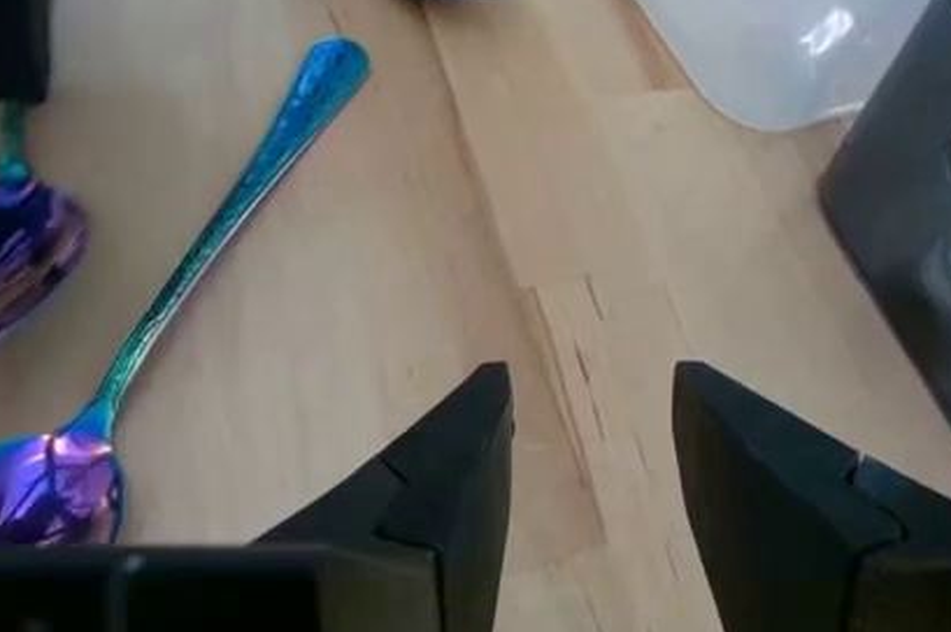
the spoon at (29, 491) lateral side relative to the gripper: Left
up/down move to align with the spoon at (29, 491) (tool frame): 42 millimeters down
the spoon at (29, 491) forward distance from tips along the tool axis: 29 millimeters
